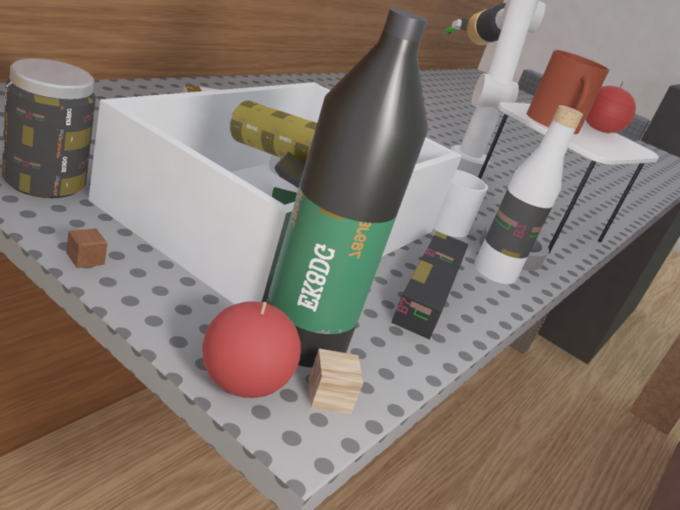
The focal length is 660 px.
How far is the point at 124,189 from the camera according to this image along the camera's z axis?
0.708 m

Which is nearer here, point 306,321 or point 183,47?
point 306,321

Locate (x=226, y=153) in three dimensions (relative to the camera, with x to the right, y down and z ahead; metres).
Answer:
(-0.153, -0.137, 0.890)

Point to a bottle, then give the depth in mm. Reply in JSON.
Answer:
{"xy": [527, 202], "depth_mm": 815}

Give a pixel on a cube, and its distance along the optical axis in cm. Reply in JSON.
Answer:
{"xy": [335, 382], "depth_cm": 54.8}

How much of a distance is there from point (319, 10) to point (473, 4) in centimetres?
71.4

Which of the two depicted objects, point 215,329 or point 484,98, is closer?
point 215,329

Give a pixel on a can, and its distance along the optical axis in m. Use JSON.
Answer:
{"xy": [271, 130], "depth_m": 0.771}

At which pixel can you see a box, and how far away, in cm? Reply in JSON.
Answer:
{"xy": [430, 286], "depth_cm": 72.3}

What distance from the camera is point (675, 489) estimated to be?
1.543 m

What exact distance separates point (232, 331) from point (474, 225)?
0.587 m

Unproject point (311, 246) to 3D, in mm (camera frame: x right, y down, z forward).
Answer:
(-24, -7, 551)

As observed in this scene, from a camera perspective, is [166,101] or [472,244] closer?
[166,101]

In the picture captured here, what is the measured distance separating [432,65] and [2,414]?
1426 mm

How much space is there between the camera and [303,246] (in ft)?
1.824

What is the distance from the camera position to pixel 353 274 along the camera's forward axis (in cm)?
56.2

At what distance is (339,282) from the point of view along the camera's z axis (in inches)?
22.13

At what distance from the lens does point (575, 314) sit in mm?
2331

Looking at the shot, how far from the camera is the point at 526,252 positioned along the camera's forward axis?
2.798 feet

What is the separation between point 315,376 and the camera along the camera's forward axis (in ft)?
1.856

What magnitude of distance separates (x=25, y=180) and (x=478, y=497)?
1345mm
